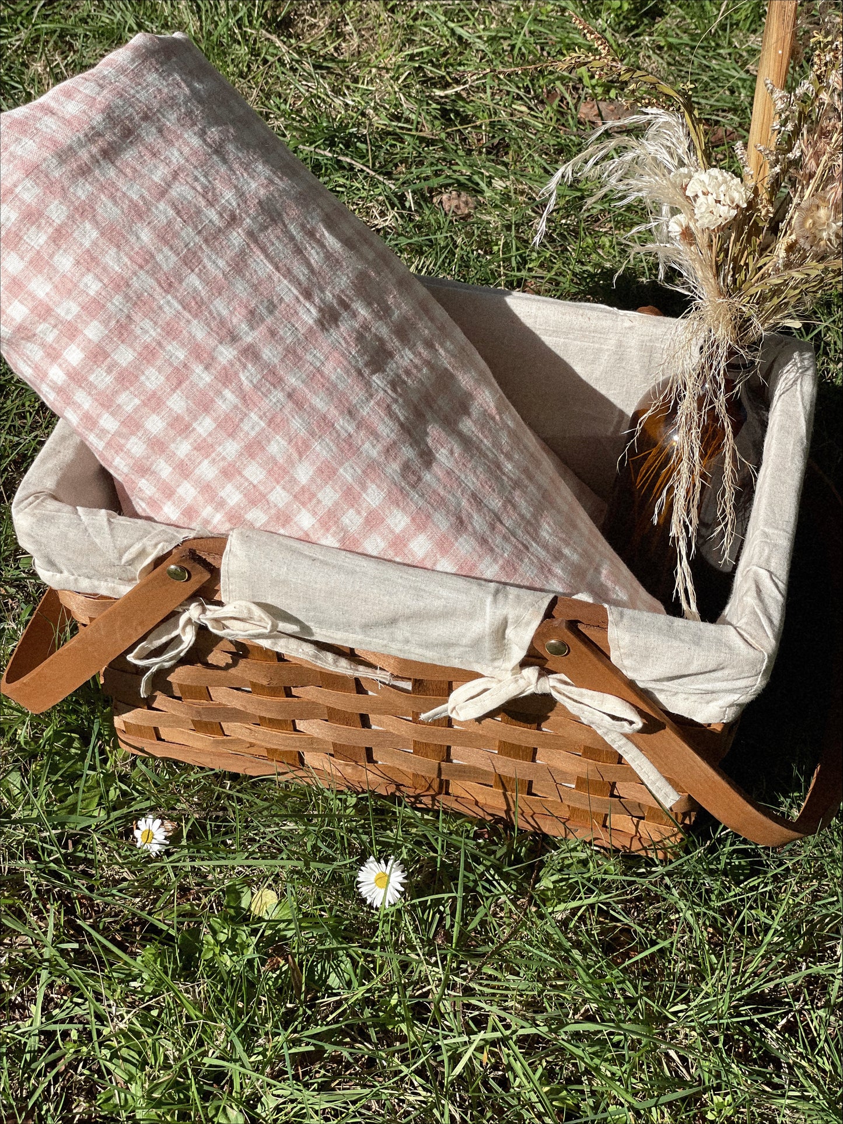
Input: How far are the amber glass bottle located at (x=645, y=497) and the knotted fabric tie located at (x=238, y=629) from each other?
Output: 266 mm
